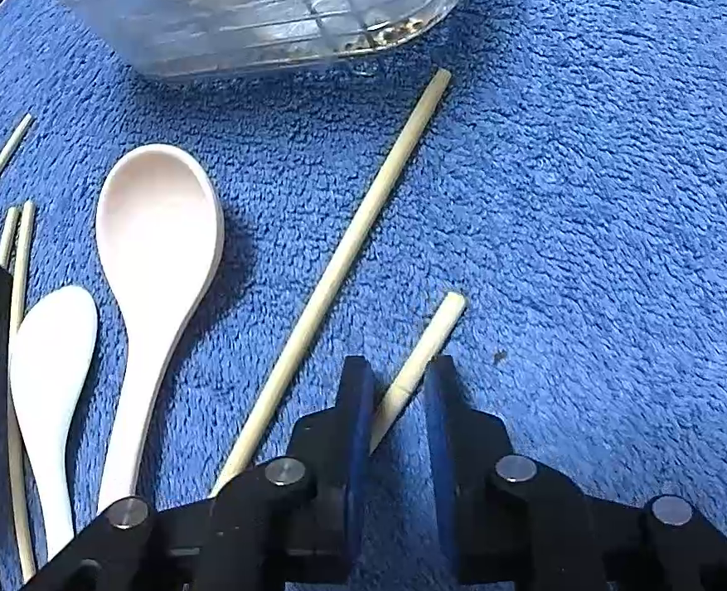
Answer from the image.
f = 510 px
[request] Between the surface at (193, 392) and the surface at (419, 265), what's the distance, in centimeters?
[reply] 7.0 cm
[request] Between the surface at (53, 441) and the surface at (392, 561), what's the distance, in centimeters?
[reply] 11.0 cm
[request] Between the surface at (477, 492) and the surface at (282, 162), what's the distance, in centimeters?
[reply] 10.6 cm
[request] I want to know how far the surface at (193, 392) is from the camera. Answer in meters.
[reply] 0.133 m
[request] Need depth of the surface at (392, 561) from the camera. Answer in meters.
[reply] 0.112 m
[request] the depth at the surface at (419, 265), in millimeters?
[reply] 125 mm
